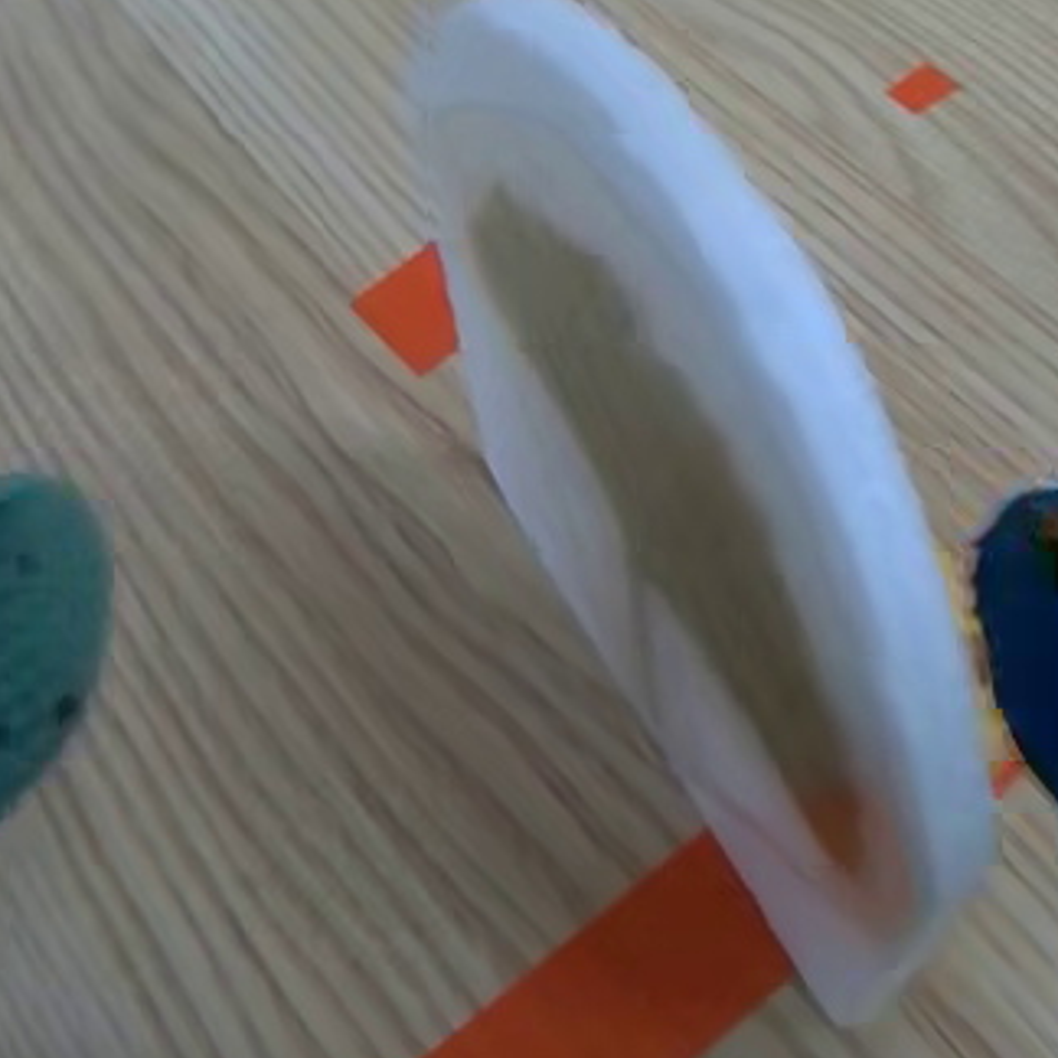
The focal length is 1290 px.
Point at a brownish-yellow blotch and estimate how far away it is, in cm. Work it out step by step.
Pixel: (690, 524)
Edge pixels: (526, 211), (861, 857)
Size in pixels = sqrt((861 - 526)**2 + (857 - 211)**2) = 728 px
Actual size ~ 5.8 cm
Depth = focal length * actual size / size in pixels = 1290 * 5.8 / 728 = 10.3 cm
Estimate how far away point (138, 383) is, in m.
0.198
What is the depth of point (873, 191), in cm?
20.6
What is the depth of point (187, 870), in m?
0.159
